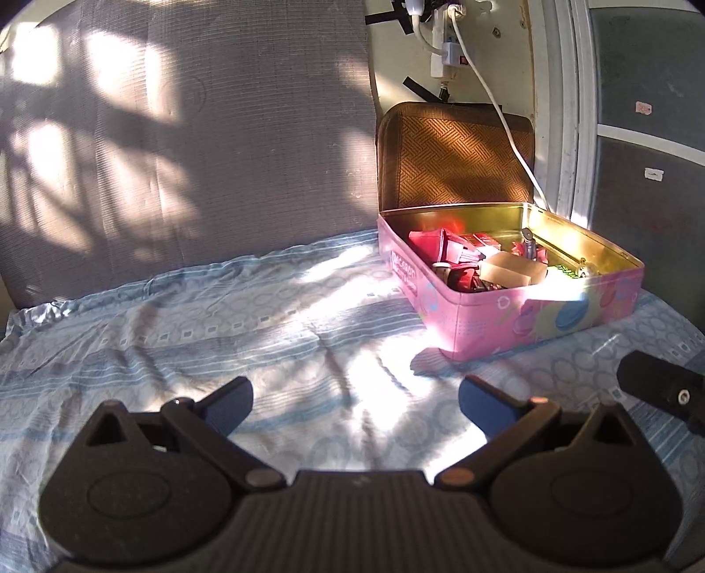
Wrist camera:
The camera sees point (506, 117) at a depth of 520 mm.
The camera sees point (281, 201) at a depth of 497 mm.
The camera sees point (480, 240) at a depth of 503 mm.
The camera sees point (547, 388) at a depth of 247 mm.
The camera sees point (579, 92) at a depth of 448 mm.
